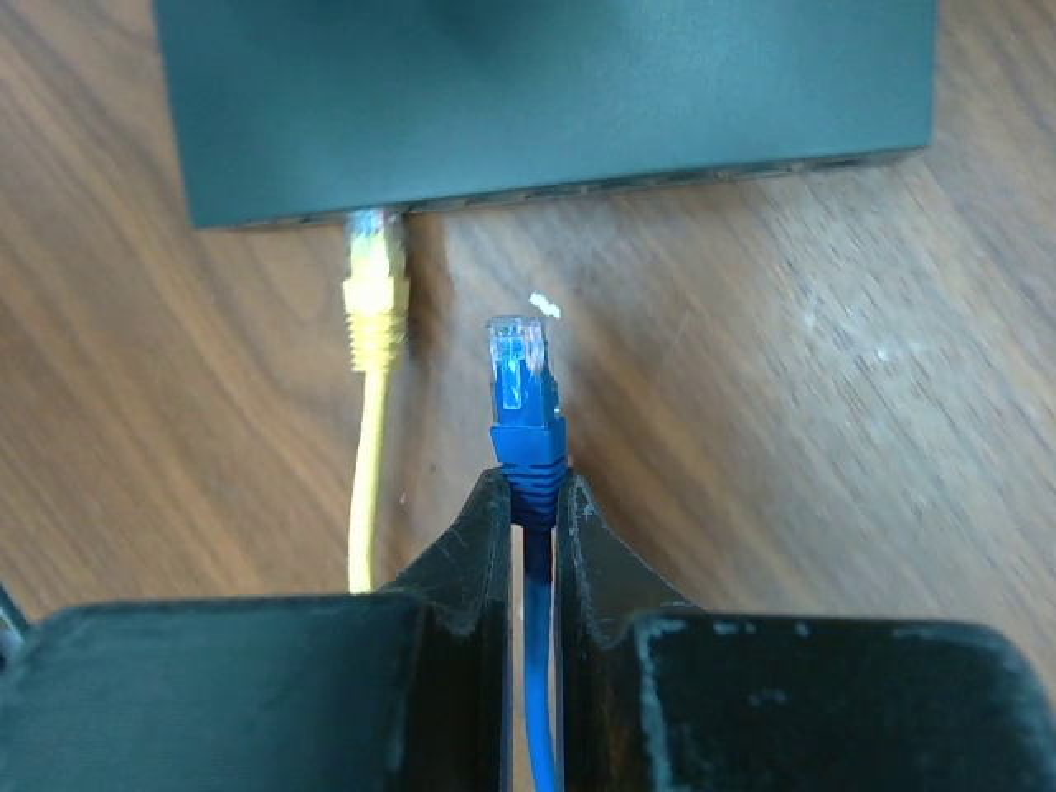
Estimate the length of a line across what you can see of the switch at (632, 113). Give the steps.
Actual size: about 15.7 cm
Edge pixels: (172, 113), (931, 113)
Apparent size = 931 - 172 = 759 px
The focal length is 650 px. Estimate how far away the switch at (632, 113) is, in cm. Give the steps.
Distance from the camera = focal length * actual size / apparent size = 650 * 15.7 / 759 = 13.4 cm
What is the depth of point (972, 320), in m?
0.14
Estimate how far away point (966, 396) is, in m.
0.14
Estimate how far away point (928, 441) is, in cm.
14.5
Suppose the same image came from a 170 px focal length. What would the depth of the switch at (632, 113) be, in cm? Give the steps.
Distance from the camera = focal length * actual size / apparent size = 170 * 15.7 / 759 = 3.5 cm
